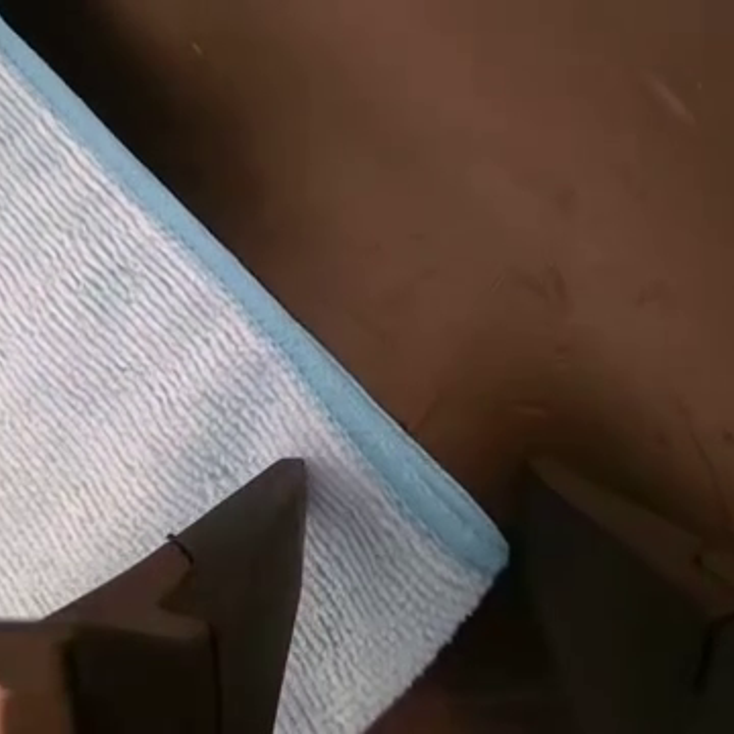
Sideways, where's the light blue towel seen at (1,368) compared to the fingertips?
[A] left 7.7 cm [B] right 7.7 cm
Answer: A
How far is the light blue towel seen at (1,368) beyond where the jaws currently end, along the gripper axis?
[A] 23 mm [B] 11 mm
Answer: A
